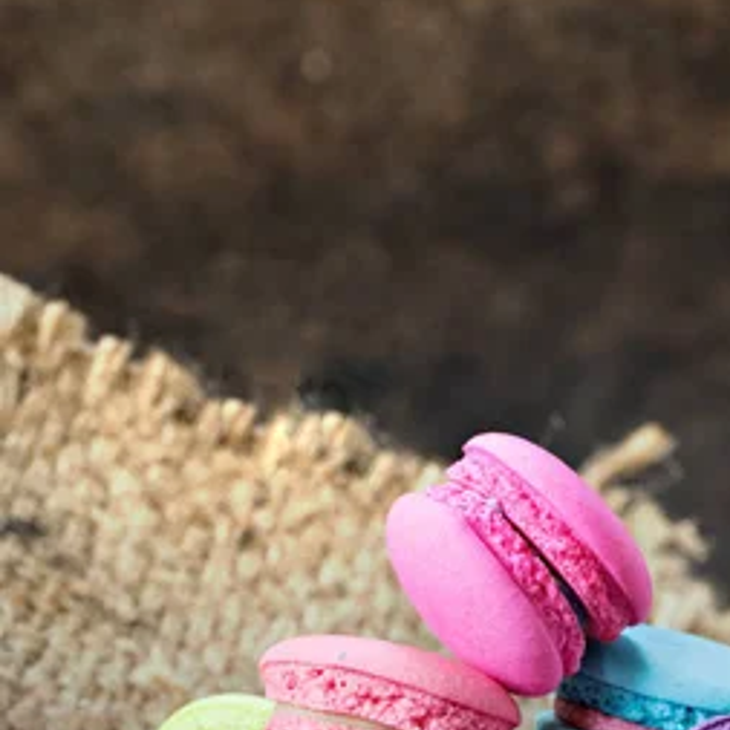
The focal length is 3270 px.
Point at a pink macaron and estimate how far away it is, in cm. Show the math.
Pixel: (517, 564)
Endpoints: (405, 494), (616, 636)
Span in the image = √((616 - 405)² + (636 - 494)²) = 254 px
Actual span ≈ 4.3 cm
Depth = focal length · actual span / span in the image = 3270 · 4.3 / 254 = 55.4 cm
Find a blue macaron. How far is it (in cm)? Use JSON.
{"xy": [636, 717], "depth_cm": 56.3}
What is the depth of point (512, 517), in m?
0.556
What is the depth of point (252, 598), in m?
0.684
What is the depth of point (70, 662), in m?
0.658
